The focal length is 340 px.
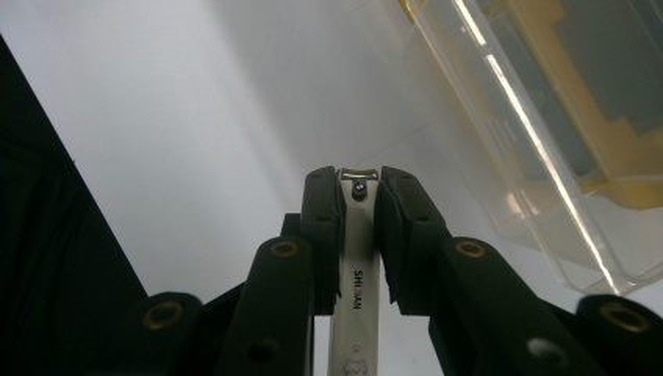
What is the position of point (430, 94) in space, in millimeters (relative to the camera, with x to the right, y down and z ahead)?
(89, -82, 301)

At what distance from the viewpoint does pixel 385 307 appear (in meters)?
0.30

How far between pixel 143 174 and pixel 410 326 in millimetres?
267

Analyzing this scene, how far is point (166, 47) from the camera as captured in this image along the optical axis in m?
0.29

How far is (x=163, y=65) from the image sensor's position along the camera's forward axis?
295 mm

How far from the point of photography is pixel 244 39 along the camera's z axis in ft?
0.98

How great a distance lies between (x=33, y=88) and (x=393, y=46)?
12.34 inches

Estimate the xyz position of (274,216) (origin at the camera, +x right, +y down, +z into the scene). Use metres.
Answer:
(-0.049, 0.025, 0.296)

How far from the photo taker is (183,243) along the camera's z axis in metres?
0.29

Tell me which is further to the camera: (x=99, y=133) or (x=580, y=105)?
(x=99, y=133)

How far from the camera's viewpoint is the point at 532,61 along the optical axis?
0.19 metres

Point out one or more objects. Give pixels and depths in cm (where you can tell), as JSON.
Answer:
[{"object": "clear drawer", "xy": [540, 157]}, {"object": "silver nail clipper", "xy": [357, 274], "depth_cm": 9.1}]

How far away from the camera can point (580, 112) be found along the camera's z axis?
18.5 cm

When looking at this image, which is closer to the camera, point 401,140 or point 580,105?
point 580,105

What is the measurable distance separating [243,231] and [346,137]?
0.12 metres

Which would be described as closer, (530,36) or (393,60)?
(530,36)

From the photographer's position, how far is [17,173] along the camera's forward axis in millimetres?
358

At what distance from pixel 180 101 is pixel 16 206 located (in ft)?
0.75
